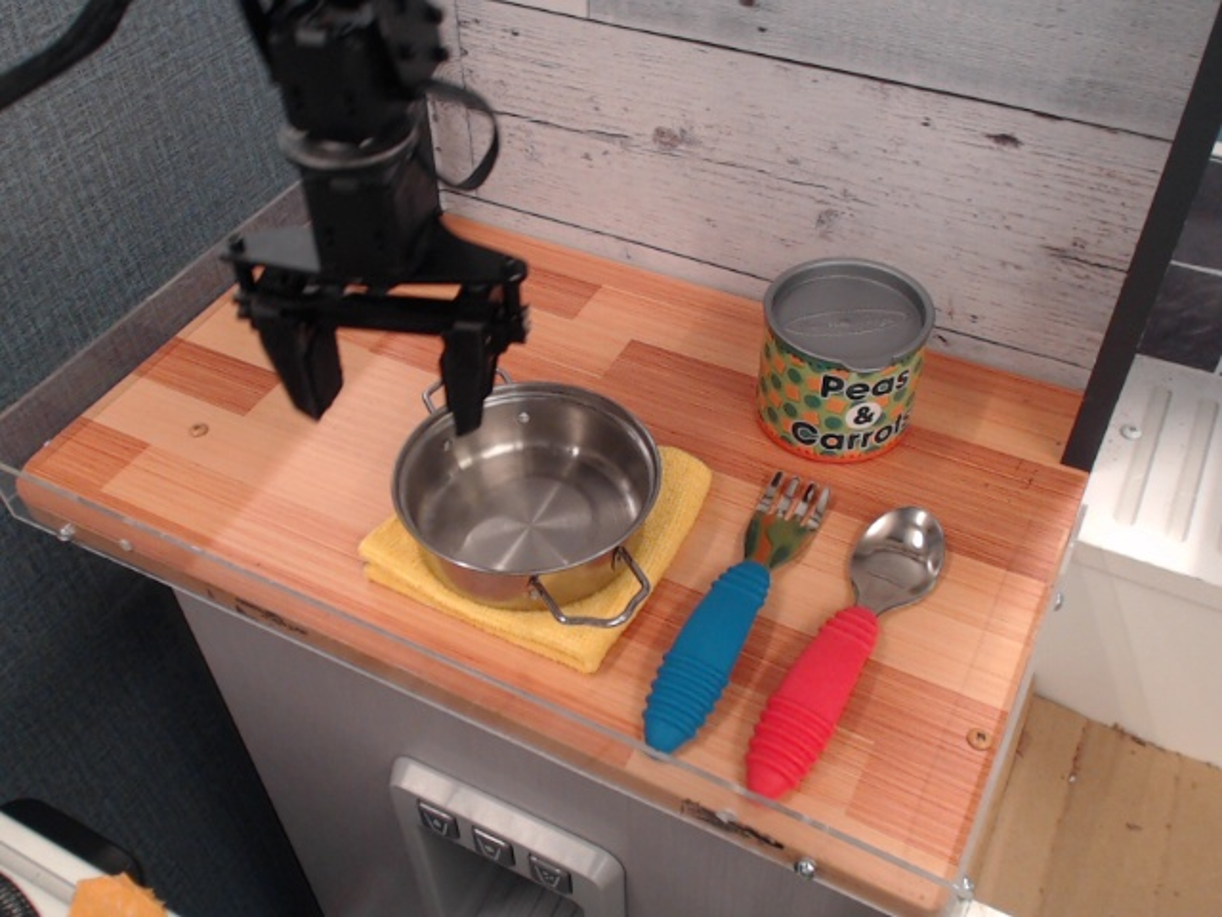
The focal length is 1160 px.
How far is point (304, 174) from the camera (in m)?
0.350
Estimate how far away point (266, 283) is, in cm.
38.9
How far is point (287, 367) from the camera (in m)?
0.402
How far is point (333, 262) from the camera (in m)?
0.371
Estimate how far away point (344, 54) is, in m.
0.321
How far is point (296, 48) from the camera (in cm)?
32.3
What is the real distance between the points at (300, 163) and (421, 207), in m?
0.051
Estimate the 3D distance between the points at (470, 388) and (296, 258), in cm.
7.1
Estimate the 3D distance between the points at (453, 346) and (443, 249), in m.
0.032
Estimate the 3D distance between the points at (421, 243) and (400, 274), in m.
0.019
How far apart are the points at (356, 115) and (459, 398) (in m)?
0.104
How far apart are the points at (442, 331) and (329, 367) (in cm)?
6.6
